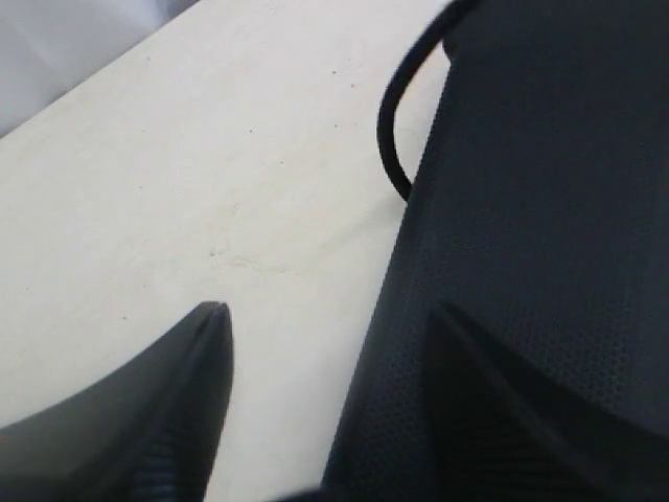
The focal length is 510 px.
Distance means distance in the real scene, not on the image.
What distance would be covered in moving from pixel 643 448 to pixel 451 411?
4.1cm

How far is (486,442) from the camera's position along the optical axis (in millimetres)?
81

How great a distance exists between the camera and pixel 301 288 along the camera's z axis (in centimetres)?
20.2

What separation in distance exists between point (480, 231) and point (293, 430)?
9.9 centimetres

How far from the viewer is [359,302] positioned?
19.3cm

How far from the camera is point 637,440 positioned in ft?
0.209

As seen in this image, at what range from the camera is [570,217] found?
0.413 ft

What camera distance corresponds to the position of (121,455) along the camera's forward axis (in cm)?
6.1

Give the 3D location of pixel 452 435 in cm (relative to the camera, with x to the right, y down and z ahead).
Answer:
(2.3, 3.9, 9.8)

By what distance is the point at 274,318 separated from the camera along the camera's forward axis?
0.199 m

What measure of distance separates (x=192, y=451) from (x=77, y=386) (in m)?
0.141

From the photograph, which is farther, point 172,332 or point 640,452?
point 172,332

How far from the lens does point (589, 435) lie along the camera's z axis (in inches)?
2.55

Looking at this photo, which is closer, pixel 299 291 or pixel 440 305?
pixel 440 305

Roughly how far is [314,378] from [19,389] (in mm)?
124

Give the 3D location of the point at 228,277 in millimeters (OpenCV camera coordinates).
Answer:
(-43, 21, 214)

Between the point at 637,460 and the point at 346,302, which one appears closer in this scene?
the point at 637,460

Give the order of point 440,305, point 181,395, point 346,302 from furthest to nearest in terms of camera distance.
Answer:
point 346,302 > point 440,305 > point 181,395

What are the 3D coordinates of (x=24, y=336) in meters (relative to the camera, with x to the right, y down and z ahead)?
(-0.134, 0.047, 0.226)

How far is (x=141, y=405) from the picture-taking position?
72 mm

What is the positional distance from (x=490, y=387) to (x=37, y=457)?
61mm

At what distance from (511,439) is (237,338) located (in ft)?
0.473

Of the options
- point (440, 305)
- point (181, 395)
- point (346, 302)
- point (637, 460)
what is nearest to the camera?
point (637, 460)
